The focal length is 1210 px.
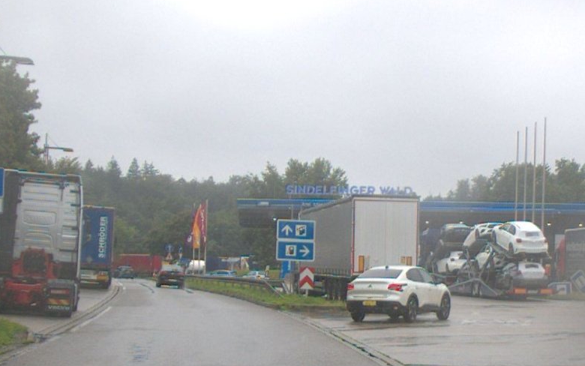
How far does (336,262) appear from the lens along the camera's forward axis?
44.8 meters

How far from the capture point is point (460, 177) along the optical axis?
1774 inches

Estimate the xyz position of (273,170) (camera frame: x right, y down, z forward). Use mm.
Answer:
(-718, -454, 47730)

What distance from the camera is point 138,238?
63112 millimetres

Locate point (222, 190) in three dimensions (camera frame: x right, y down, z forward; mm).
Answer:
(-2697, 296, 47784)

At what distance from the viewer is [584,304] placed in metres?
62.3

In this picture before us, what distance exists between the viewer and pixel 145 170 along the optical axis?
207 feet

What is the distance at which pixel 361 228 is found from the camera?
4491 cm

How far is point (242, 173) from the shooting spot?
47643 millimetres

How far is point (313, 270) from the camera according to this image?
144ft

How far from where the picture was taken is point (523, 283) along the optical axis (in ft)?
187
